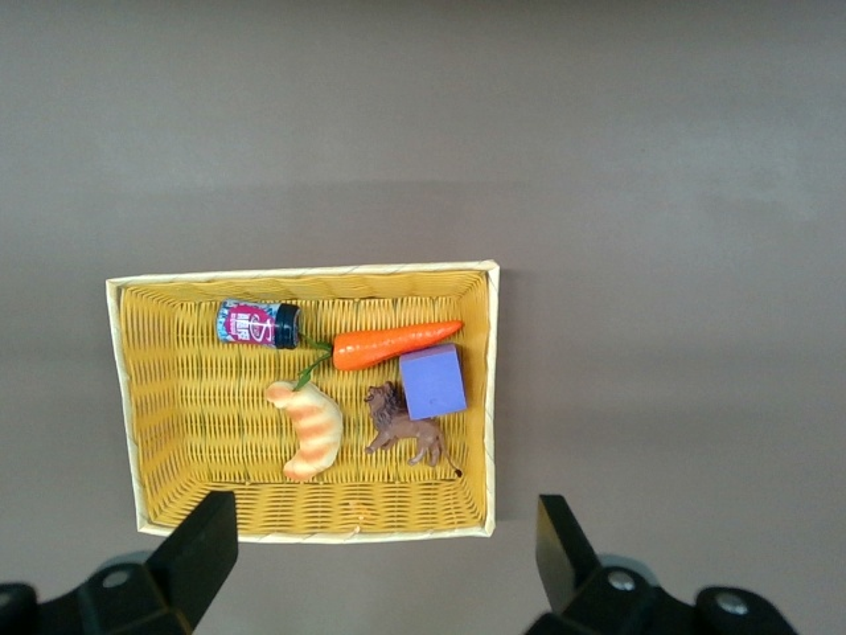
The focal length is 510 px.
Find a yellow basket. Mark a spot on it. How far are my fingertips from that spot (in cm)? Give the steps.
Where the fingertips would meet: pixel (392, 505), depth ≈ 16.4 cm
Yellow basket: pixel (134, 397), depth ≈ 53.4 cm
Forward = object depth - fingertip depth = 53.4 - 16.4 = 37.0 cm
Right of the fingertips ≈ -29.6 cm
Down from the fingertips ≈ 2.2 cm
Straight-line distance = √(forward² + right² + down²) = √(37.0² + (-29.6)² + 2.2²) = 47.4 cm
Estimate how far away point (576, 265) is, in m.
0.560
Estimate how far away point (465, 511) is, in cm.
55.7
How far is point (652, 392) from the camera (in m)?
0.580
